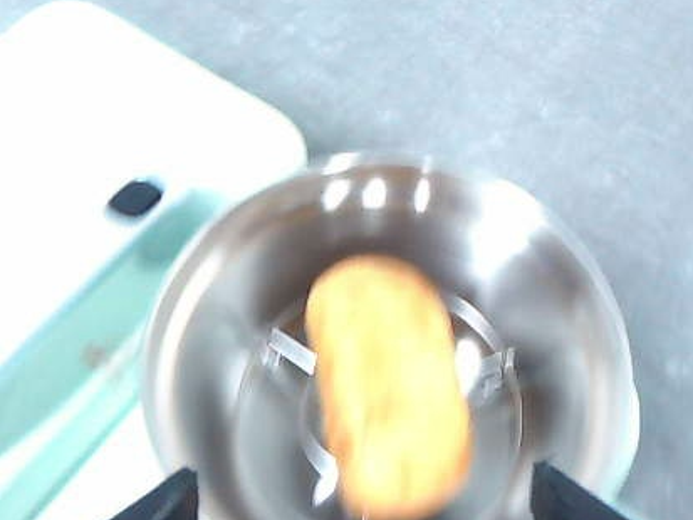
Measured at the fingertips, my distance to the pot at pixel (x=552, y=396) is 161 millimetres.
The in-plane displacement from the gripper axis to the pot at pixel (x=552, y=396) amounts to 68 millimetres right and 54 millimetres down.
